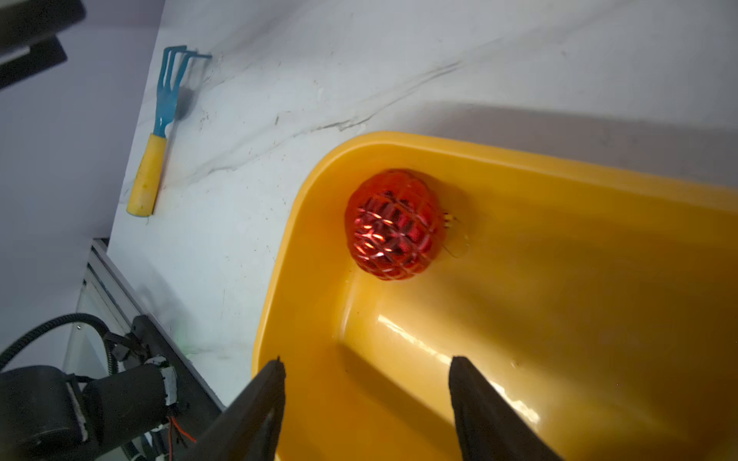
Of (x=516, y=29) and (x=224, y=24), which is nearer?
(x=516, y=29)

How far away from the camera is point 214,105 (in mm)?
295

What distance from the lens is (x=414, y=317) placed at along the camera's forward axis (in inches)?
6.52

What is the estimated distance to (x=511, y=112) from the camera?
14.9cm

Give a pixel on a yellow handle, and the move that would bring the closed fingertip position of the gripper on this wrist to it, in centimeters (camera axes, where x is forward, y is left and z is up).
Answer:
(148, 178), offset (23.0, 27.2, 10.6)

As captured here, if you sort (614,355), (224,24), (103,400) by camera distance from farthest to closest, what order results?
(224,24)
(103,400)
(614,355)

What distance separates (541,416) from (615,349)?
47 millimetres

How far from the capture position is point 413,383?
6.42 inches

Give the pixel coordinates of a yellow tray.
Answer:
(303,200)

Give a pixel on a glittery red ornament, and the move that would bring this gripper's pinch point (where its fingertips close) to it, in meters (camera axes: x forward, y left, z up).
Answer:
(396, 224), offset (0.038, -0.016, 0.052)

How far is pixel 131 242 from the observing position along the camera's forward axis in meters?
0.370

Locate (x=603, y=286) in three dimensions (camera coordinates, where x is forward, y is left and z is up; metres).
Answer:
(0.123, -0.113, -0.027)

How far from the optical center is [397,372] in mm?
169

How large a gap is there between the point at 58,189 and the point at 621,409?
2.084 ft

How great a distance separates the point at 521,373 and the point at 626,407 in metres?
0.041

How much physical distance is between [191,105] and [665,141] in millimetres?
415

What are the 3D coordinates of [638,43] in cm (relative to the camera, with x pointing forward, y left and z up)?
(12.4, -13.2, 8.2)

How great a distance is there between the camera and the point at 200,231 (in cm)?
29.0

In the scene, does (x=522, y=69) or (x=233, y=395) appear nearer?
(x=522, y=69)

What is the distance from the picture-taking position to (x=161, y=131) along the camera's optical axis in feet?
1.047
